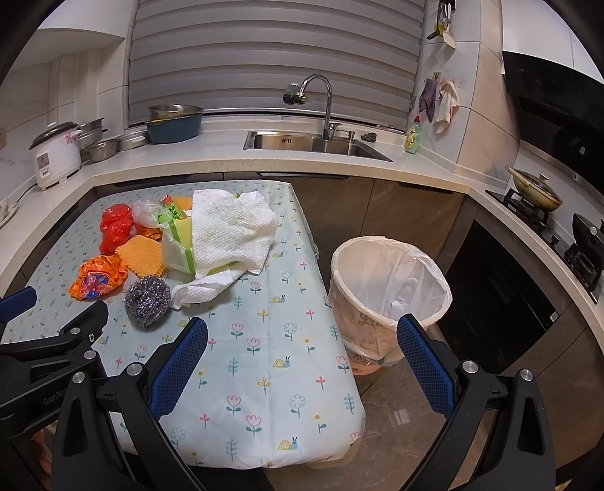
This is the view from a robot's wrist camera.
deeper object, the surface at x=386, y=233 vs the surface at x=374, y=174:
surface at x=386, y=233
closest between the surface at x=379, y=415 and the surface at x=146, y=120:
surface at x=379, y=415
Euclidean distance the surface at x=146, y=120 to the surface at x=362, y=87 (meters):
1.23
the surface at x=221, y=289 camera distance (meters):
0.30
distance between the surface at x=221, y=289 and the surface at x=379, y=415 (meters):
0.92
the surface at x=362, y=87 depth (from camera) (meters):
1.05
